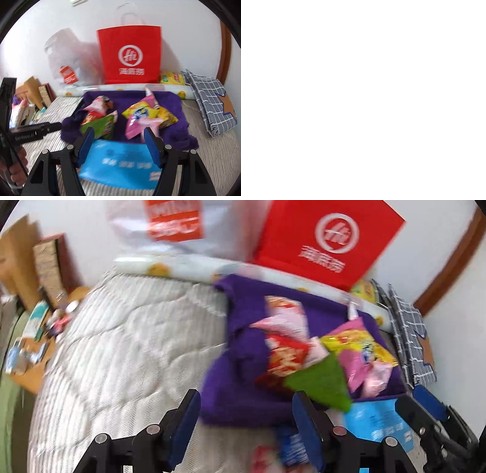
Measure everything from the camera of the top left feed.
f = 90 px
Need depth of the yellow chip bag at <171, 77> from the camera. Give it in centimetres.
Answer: approximately 37.1 centimetres
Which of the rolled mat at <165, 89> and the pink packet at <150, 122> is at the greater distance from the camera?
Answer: the rolled mat
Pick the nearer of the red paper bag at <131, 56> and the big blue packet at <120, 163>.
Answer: the big blue packet
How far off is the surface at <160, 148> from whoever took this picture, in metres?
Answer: approximately 0.072 metres
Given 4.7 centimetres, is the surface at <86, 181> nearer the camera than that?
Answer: no
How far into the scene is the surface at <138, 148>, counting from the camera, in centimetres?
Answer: approximately 14.8 centimetres
